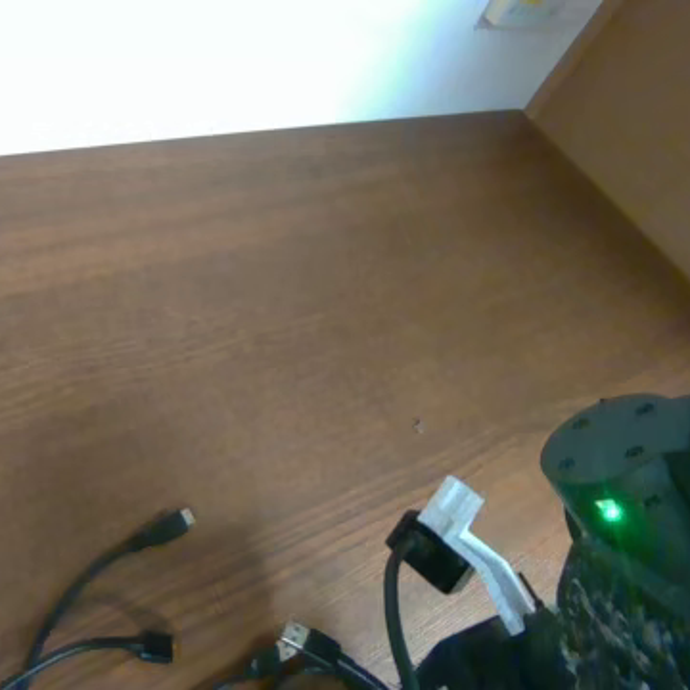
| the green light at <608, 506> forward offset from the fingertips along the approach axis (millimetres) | 113 |
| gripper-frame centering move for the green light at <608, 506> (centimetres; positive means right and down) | (12.7, 8.6) |
